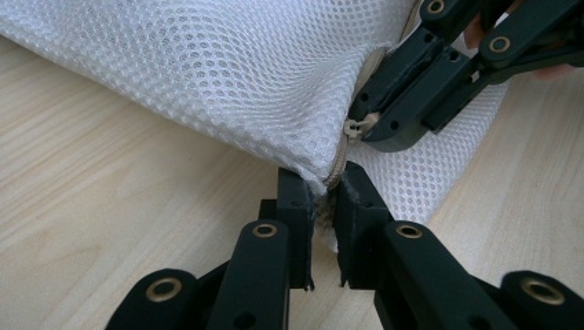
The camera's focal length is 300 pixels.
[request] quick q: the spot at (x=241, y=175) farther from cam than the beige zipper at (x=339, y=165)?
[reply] yes
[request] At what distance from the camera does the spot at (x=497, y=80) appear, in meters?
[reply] 0.092 m
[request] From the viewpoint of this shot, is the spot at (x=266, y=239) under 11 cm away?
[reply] yes
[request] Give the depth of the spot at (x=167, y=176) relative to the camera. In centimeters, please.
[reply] 14.0 cm
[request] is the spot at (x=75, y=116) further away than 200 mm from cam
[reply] no
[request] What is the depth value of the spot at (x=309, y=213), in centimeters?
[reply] 7.6 cm
